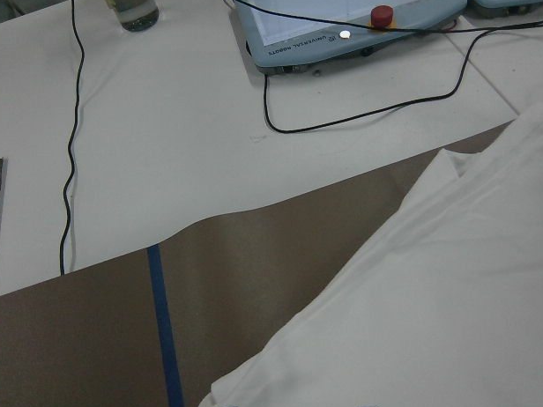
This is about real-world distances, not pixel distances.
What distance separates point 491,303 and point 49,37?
2.631 feet

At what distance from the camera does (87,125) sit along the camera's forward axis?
587 millimetres

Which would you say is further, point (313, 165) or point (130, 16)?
point (130, 16)

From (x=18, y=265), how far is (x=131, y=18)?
1.429ft

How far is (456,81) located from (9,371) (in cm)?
55.1

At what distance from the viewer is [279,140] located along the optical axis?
0.51m

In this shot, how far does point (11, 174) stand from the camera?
556mm

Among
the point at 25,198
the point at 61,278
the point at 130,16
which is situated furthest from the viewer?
the point at 130,16

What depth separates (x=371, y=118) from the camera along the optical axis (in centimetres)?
50.6

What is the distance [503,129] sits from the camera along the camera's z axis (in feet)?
1.11

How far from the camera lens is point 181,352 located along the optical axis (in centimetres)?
28.1

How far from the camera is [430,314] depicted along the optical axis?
26.8 cm

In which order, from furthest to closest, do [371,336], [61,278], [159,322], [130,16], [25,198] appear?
[130,16], [25,198], [61,278], [159,322], [371,336]

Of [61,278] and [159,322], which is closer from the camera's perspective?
[159,322]

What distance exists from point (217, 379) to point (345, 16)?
502mm

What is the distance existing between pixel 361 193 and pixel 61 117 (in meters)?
0.49

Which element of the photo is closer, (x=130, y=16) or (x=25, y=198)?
(x=25, y=198)

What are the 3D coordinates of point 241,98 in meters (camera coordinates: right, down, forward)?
(-0.040, -0.144, 0.564)

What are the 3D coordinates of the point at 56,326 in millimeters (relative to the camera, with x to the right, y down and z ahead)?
(-162, 93, 307)

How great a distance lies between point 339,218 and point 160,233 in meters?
0.23

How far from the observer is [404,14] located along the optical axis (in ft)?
1.82

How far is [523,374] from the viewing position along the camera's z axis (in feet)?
0.79

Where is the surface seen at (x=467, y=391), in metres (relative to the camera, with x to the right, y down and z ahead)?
(0.116, 0.111, 0.240)
